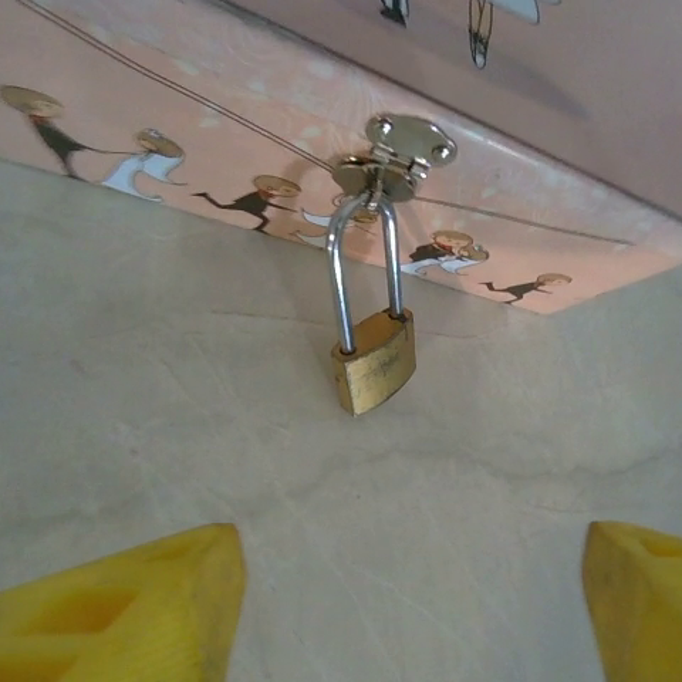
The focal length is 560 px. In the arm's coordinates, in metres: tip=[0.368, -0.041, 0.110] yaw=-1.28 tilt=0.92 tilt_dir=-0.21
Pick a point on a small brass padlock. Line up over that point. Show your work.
Small brass padlock: pixel (374, 364)
Where the gripper would land: (254, 542)
Error right in the image: about 0.026 m
Error up in the image: about 0.052 m
Image right, in the arm's axes = (cos(yaw), sin(yaw)) = (cos(-1.28), sin(-1.28)) = (0.287, -0.958)
Image up, in the arm's axes = (-sin(yaw), cos(yaw)) = (0.958, 0.287)
Move = error right * image right + error up * image up = 0.026 * (0.287, -0.958) + 0.052 * (0.958, 0.287) = (0.057, -0.010) m
Target = tip + move = (0.368, -0.041) + (0.057, -0.010) = (0.425, -0.051) m
Length of the move = sqrt(0.057^2 + (-0.010)^2) = 0.058 m
Lined up already (within 0.02 m)? 0.058 >= 0.02, so no
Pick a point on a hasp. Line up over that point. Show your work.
Hasp: pixel (394, 148)
Where the gripper would land: (254, 542)
Error right in the image: about 0.004 m
Error up in the image: about 0.089 m
Image right, in the arm's axes = (cos(yaw), sin(yaw)) = (cos(-1.28), sin(-1.28)) = (0.287, -0.958)
Image up, in the arm's axes = (-sin(yaw), cos(yaw)) = (0.958, 0.287)
Move = error right * image right + error up * image up = 0.004 * (0.287, -0.958) + 0.089 * (0.958, 0.287) = (0.086, 0.022) m
Target = tip + move = (0.368, -0.041) + (0.086, 0.022) = (0.454, -0.019) m
Length of the move = sqrt(0.086^2 + 0.022^2) = 0.089 m
Lined up already (within 0.02 m)? 0.089 >= 0.02, so no
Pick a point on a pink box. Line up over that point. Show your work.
Pink box: pixel (586, 100)
Where the gripper would land: (254, 542)
Error right in the image: about 0.055 m
Error up in the image: about 0.113 m
Image right, in the arm's axes = (cos(yaw), sin(yaw)) = (cos(-1.28), sin(-1.28)) = (0.287, -0.958)
Image up, in the arm's axes = (-sin(yaw), cos(yaw)) = (0.958, 0.287)
Move = error right * image right + error up * image up = 0.055 * (0.287, -0.958) + 0.113 * (0.958, 0.287) = (0.124, -0.020) m
Target = tip + move = (0.368, -0.041) + (0.124, -0.020) = (0.492, -0.061) m
Length of the move = sqrt(0.124^2 + (-0.020)^2) = 0.126 m
Lined up already (within 0.02 m)? 0.126 >= 0.02, so no
